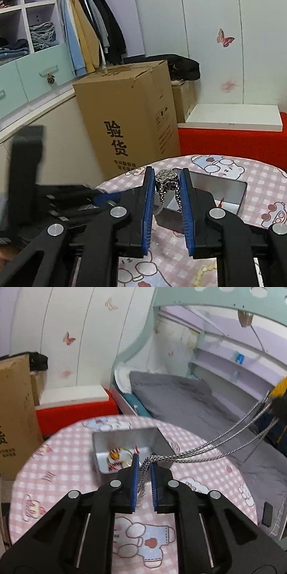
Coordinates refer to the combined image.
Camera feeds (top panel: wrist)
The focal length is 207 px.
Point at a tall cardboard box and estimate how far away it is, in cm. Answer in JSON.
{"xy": [126, 119], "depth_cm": 99.3}
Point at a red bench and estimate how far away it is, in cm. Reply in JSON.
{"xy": [233, 139], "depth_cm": 121.8}
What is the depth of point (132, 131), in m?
1.021
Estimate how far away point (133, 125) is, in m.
0.999
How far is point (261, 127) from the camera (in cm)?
116.4
